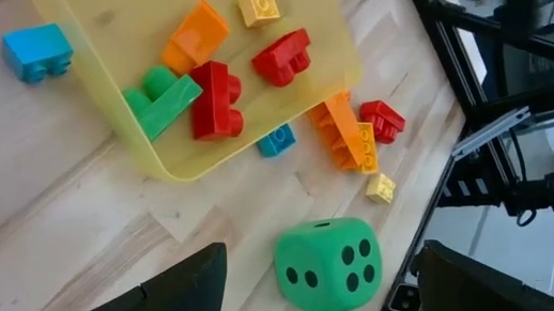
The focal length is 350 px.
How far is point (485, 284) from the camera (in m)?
0.07
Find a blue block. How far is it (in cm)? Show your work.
Pixel: (35, 47)
Opposite edges: (4, 60), (70, 48)
Size in the image = √((70 - 4)² + (60 - 48)²) = 67 px
Actual size ≈ 4.4 cm
Distance from the camera = focal length · actual size / size in the image = 350 · 4.4 / 67 = 23.0 cm
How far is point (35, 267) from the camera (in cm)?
23.2
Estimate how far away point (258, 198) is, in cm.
35.4
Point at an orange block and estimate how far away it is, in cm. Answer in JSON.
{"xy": [202, 32], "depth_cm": 27.2}
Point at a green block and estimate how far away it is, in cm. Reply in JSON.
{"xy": [327, 254], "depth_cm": 30.6}
